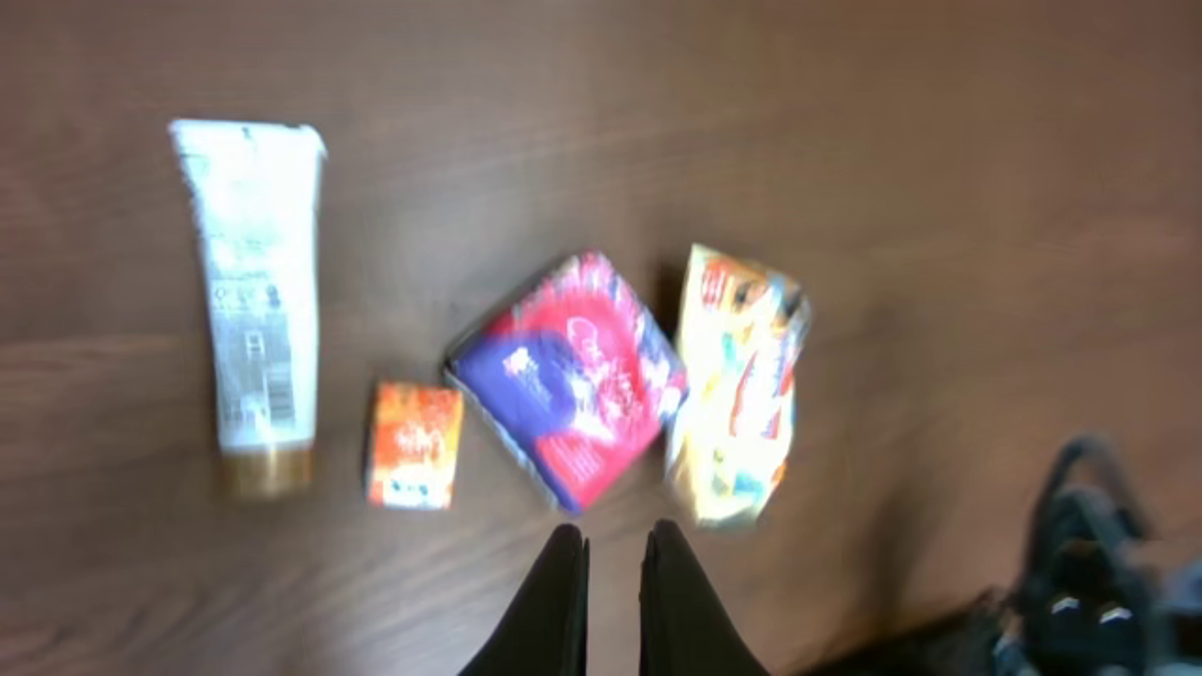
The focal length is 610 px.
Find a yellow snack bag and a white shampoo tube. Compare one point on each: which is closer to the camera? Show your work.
Yellow snack bag: pixel (744, 307), depth ≈ 42.5 cm
White shampoo tube: pixel (248, 162), depth ≈ 33.2 cm
Comparison: 33.2 < 42.5
Answer: white shampoo tube
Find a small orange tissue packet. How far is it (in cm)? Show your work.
Position in the image: (419, 412)
Opposite edges: (406, 507), (421, 387)
Size in pixels = sqrt((421 - 406)^2 + (507 - 387)^2) = 121 px
True size ≈ 7.6 cm
Distance = focal length * true size / size in pixels = 610 * 7.6 / 121 = 38.3 cm
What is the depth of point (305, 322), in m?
0.353
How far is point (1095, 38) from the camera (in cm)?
62.9
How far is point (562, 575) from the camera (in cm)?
7.6
